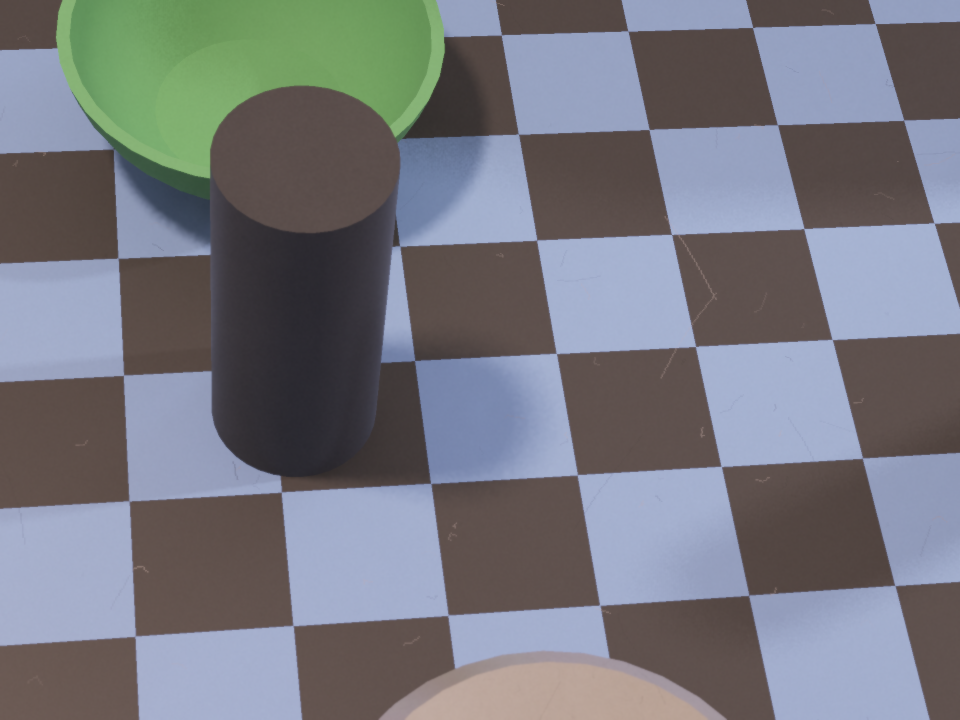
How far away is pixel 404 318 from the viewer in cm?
52.5

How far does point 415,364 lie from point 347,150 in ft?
0.292

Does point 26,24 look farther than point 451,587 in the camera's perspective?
Yes

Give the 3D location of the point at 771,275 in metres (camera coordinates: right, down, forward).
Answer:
(0.069, -0.020, 0.542)

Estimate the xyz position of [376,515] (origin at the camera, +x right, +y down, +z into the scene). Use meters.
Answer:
(-0.022, 0.033, 0.495)

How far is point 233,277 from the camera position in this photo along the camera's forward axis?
17.64 inches

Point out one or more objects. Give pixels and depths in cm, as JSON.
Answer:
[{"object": "bowl", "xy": [233, 58], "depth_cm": 56.0}]

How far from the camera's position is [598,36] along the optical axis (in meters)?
0.581

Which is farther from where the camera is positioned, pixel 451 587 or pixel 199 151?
pixel 199 151

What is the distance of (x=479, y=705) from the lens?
1.148 feet

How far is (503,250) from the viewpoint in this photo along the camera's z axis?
21.23 inches

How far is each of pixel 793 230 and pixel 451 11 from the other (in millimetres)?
105

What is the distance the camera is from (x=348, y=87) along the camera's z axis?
55.7 centimetres

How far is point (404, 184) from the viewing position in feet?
1.797

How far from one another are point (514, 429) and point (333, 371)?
0.058m

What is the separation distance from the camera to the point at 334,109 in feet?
1.462

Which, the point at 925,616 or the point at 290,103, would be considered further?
the point at 925,616
